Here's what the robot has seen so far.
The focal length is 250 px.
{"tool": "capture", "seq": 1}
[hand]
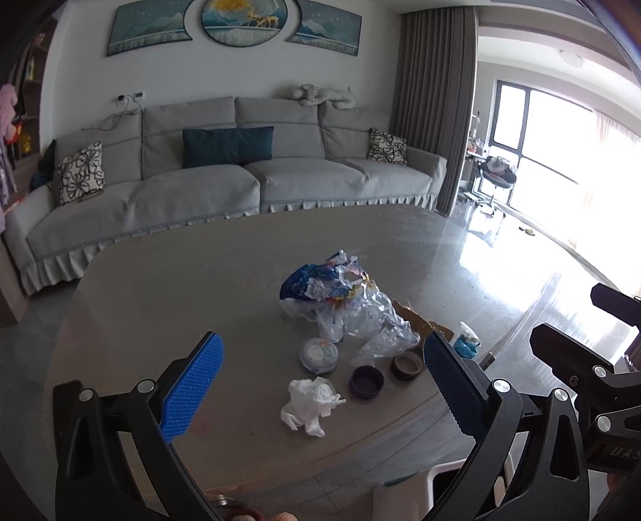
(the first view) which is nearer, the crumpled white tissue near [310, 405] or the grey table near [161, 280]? The crumpled white tissue.
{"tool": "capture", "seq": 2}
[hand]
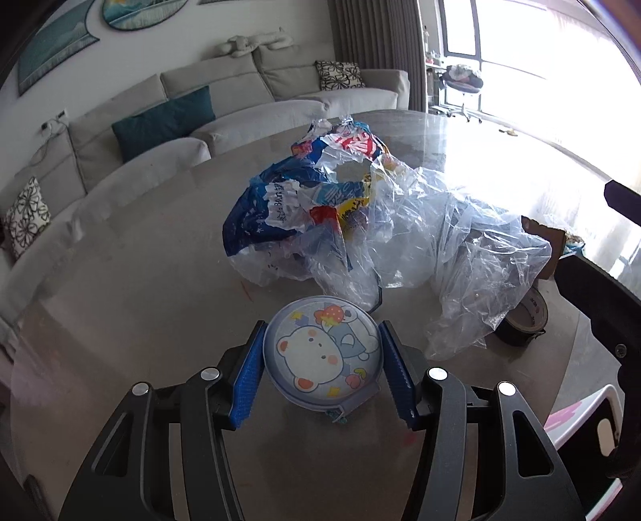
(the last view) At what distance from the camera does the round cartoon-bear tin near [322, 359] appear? 3.9 inches.
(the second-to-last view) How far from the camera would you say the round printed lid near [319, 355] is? 12.5 inches.
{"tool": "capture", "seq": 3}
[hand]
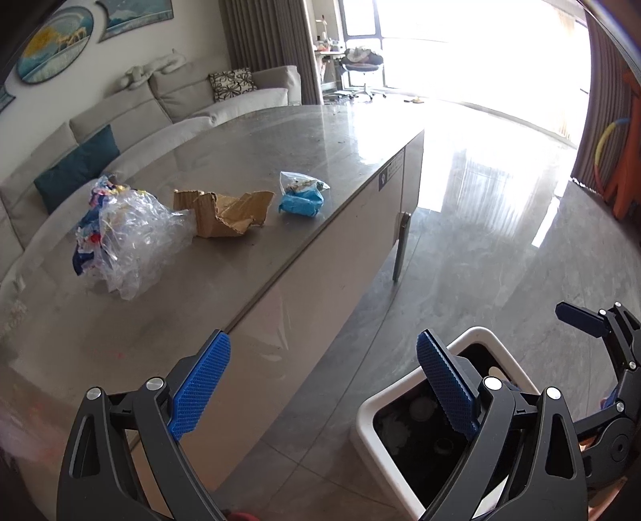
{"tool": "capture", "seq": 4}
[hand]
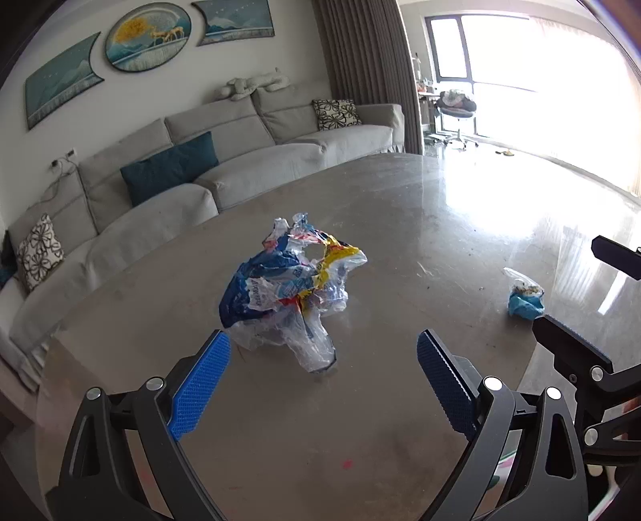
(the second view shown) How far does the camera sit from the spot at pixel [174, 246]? 10.0 inches.
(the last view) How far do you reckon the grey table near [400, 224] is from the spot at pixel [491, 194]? 10.5 inches.
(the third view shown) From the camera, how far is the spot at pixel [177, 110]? 53.6 inches.
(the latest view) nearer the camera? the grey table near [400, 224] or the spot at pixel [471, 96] The grey table near [400, 224].
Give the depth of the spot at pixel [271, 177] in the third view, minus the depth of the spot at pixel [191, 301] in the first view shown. -3.2 inches.
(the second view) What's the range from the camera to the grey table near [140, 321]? 7.1 inches.
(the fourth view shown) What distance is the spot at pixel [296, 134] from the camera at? 68.7 inches.
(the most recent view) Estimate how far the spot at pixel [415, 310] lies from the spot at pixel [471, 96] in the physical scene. 137.5 inches.
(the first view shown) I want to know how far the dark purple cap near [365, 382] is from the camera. 11.9 inches.
